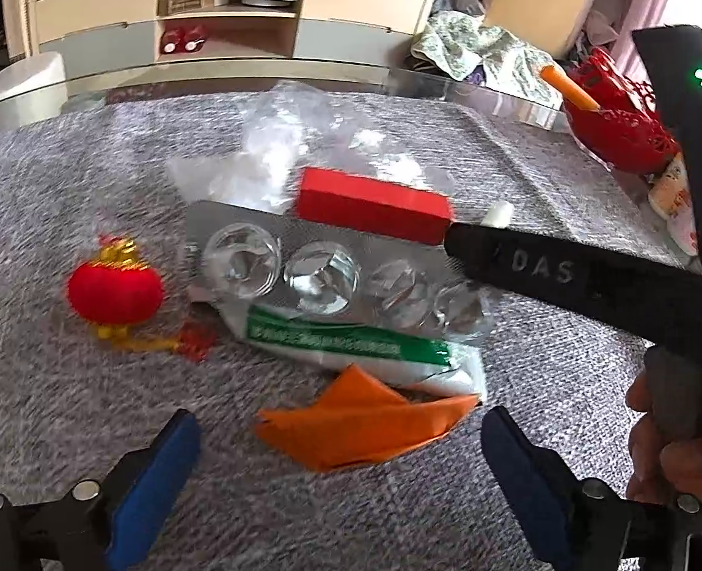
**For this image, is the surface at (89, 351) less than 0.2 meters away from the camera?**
Yes

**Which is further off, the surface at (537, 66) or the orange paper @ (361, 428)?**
The surface at (537, 66)

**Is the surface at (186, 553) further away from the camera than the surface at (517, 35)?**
No

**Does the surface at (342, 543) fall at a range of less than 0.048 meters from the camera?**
No

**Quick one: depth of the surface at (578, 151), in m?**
0.386 meters

